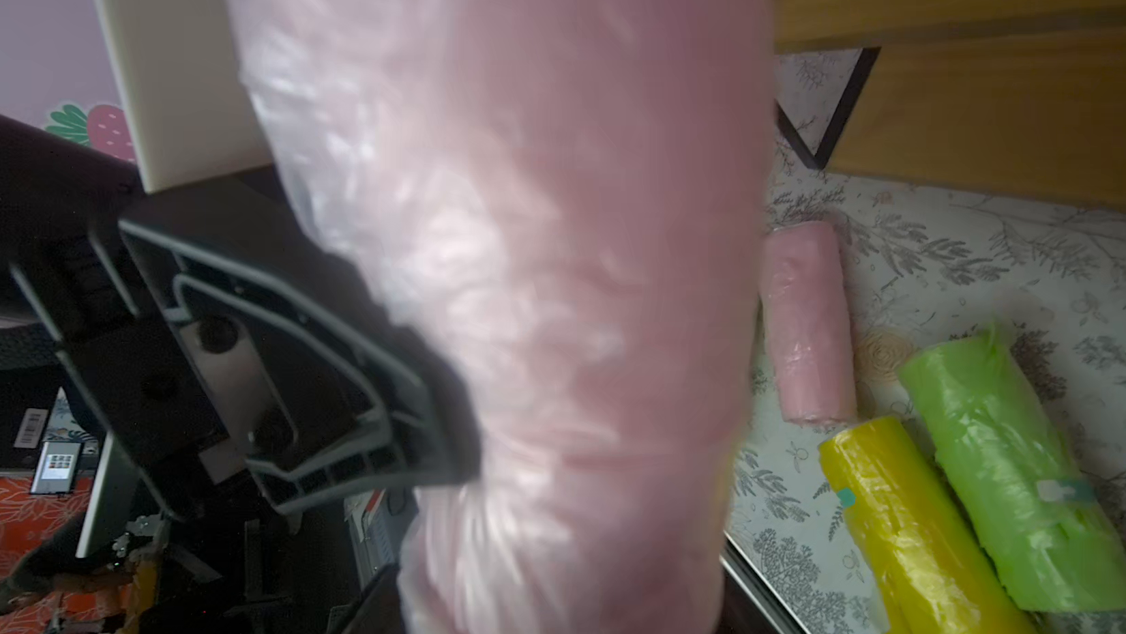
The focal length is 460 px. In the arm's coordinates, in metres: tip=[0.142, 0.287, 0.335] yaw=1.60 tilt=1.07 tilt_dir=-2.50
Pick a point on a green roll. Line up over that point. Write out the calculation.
Green roll: pixel (1048, 538)
Spot straight below the gripper: (891, 535)
Error right in the picture ≈ 0.067 m
Error up in the picture ≈ 0.002 m
Picture right, in the arm's axes = (cos(yaw), sin(yaw)) = (cos(1.60), sin(1.60)) = (-0.029, 1.000)
Picture up, in the arm's axes = (-sin(yaw), cos(yaw)) = (-1.000, -0.029)
Move = error right · picture right + error up · picture up = 0.067 · (-0.029, 1.000) + 0.002 · (-1.000, -0.029) = (-0.004, 0.067) m
New position = tip + move = (0.142, 0.287) + (-0.004, 0.067) = (0.138, 0.354) m
Distance to move = √((-0.004)² + 0.067²) = 0.067 m
Lined up before the move (within 0.02 m)? 0.067 ≥ 0.02, so no
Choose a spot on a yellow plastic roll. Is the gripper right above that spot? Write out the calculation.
Yellow plastic roll: pixel (953, 613)
Spot straight below the gripper: (891, 535)
Error right in the picture ≈ 0.022 m
Error up in the picture ≈ -0.036 m
Picture right, in the arm's axes = (cos(yaw), sin(yaw)) = (cos(1.60), sin(1.60)) = (-0.029, 1.000)
Picture up, in the arm's axes = (-sin(yaw), cos(yaw)) = (-1.000, -0.029)
Move = error right · picture right + error up · picture up = 0.022 · (-0.029, 1.000) + (-0.036) · (-1.000, -0.029) = (0.035, 0.023) m
New position = tip + move = (0.142, 0.287) + (0.035, 0.023) = (0.177, 0.310) m
Distance to move = √(0.035² + 0.023²) = 0.042 m
Lined up (within 0.02 m)? 0.042 ≥ 0.02, so no
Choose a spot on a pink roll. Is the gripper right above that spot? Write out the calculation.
Pink roll: pixel (803, 291)
Spot straight below the gripper: (891, 535)
Error right in the picture ≈ -0.022 m
Error up in the picture ≈ 0.157 m
Picture right, in the arm's axes = (cos(yaw), sin(yaw)) = (cos(1.60), sin(1.60)) = (-0.029, 1.000)
Picture up, in the arm's axes = (-sin(yaw), cos(yaw)) = (-1.000, -0.029)
Move = error right · picture right + error up · picture up = -0.022 · (-0.029, 1.000) + 0.157 · (-1.000, -0.029) = (-0.156, -0.027) m
New position = tip + move = (0.142, 0.287) + (-0.156, -0.027) = (-0.014, 0.260) m
Distance to move = √((-0.156)² + (-0.027)²) = 0.158 m
Lined up (within 0.02 m)? 0.158 ≥ 0.02, so no
